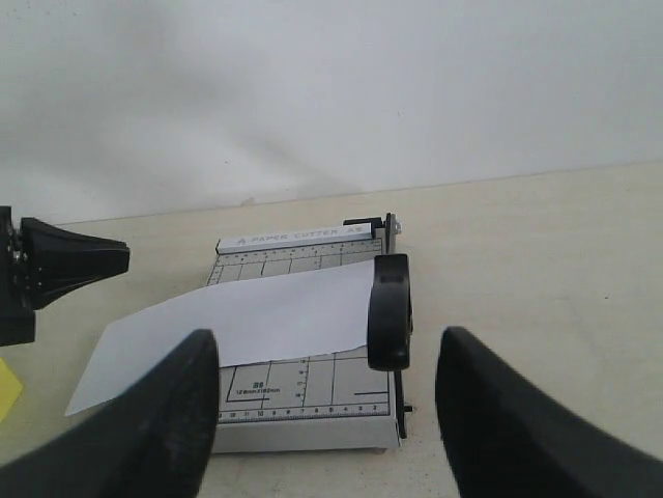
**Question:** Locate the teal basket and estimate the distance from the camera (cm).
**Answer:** can't see any teal basket

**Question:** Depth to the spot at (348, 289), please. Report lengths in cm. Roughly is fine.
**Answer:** ~45 centimetres

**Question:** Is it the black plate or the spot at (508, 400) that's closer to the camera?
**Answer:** no black plate in this image

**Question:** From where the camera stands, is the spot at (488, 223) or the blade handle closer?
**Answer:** the blade handle

